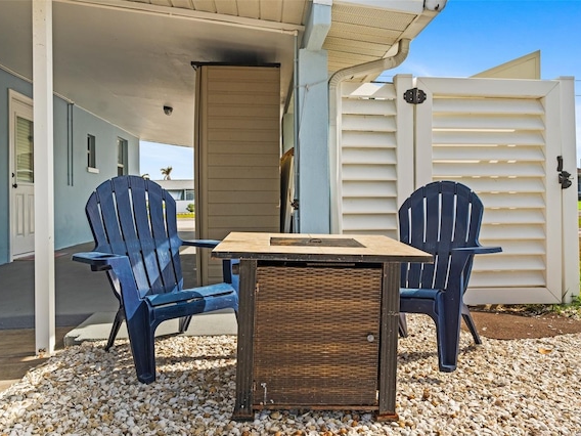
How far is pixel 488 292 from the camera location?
3.60 metres

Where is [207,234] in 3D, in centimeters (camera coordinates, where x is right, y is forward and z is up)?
(-81, 416, -16)

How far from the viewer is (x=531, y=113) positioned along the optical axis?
11.8 ft

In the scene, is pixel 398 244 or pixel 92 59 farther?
pixel 92 59

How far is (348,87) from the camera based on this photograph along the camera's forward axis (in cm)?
344

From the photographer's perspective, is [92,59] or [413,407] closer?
[413,407]

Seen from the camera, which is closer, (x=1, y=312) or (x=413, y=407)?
(x=413, y=407)

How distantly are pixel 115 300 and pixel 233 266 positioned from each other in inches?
92.7

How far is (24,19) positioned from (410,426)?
13.5ft

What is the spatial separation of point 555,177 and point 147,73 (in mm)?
4234

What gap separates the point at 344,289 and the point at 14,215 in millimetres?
5205

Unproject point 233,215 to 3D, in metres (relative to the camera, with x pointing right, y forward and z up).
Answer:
(-0.56, 4.20, 0.02)

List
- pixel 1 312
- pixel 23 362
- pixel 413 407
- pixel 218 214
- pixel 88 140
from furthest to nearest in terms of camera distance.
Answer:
pixel 88 140 > pixel 218 214 > pixel 1 312 > pixel 23 362 > pixel 413 407

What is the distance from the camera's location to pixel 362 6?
269 cm

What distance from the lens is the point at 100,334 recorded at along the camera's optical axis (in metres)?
2.73

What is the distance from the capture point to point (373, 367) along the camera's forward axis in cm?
172

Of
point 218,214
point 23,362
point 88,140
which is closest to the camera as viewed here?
point 23,362

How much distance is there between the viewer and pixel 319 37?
2.81 metres

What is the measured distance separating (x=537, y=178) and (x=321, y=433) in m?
3.07

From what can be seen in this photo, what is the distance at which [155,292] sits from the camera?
8.30 feet

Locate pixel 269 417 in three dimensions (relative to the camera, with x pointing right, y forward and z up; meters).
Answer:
(-0.08, 1.74, -0.81)

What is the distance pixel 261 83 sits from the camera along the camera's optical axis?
4158 mm

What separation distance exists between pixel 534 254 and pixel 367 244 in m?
2.36
